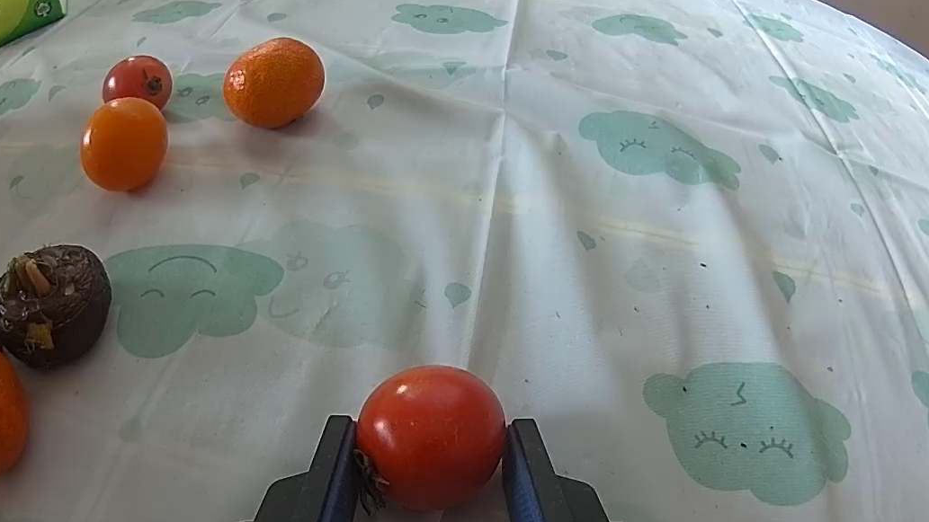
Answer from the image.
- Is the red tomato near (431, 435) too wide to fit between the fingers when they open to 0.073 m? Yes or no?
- no
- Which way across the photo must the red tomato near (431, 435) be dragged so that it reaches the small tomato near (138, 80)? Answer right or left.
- left
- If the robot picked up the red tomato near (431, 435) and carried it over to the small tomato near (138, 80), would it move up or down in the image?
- up
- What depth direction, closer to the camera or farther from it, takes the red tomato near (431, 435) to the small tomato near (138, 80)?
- farther
